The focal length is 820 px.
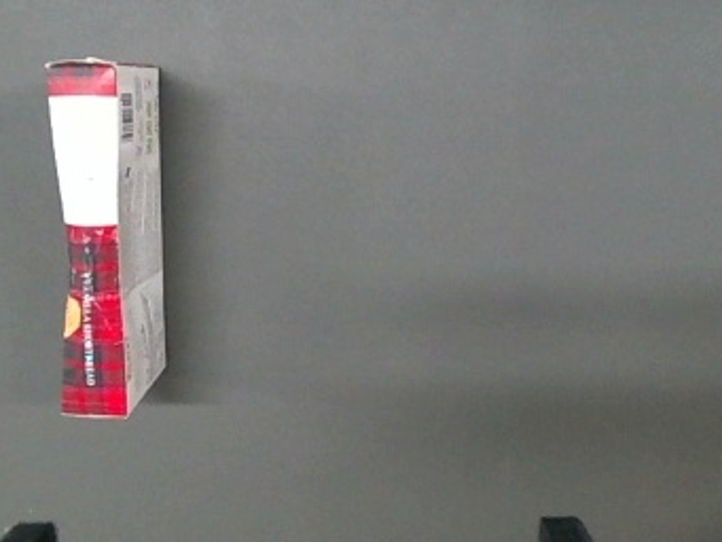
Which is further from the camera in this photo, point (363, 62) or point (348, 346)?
point (348, 346)

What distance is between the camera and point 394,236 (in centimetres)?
55.1

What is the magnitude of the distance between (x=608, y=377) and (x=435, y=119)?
0.217 metres

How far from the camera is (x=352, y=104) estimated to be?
0.531 metres

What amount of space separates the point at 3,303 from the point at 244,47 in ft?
0.785

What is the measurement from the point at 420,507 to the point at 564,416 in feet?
0.402

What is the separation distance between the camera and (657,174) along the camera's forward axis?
1.776 ft

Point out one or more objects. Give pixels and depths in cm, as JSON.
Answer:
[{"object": "red box", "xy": [102, 236], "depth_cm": 45.0}]

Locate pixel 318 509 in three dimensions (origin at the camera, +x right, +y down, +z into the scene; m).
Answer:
(-0.031, 0.172, 0.594)

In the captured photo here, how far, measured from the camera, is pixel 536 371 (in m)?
0.573

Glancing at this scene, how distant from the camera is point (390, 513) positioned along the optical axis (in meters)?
0.596

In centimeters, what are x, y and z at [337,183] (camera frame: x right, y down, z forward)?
(-1.6, -5.8, 54.3)

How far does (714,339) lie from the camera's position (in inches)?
22.35

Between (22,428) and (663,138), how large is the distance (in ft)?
1.580

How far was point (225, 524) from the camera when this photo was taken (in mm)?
596

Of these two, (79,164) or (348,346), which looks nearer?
(79,164)

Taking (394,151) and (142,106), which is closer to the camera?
(142,106)

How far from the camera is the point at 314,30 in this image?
519 millimetres
